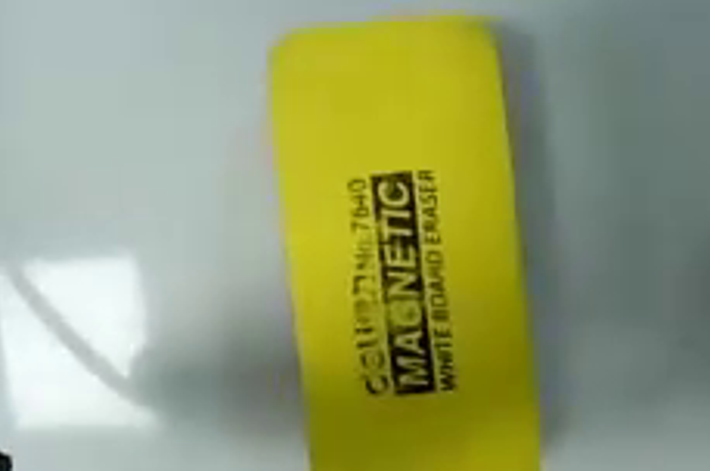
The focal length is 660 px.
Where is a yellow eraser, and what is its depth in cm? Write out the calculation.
Location: (389, 125)
Edge pixels: (293, 286), (518, 261)
Size in the image = sqrt((518 - 293)^2 + (286 - 261)^2) = 226 px
Physical size: about 4.6 cm
Distance from the camera = focal length * physical size / size in the image = 660 * 4.6 / 226 = 13.4 cm
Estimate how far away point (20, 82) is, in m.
0.158
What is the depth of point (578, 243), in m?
0.160
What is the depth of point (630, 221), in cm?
16.1
